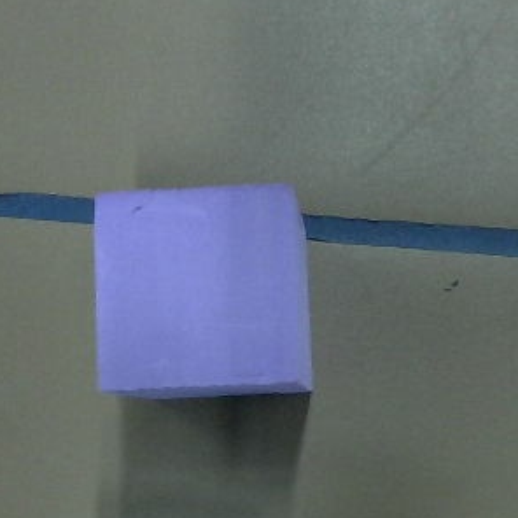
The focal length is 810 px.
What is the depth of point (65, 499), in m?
0.294
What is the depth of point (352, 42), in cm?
30.5
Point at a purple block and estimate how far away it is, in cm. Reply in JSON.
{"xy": [203, 298], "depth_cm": 23.8}
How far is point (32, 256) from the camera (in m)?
0.302
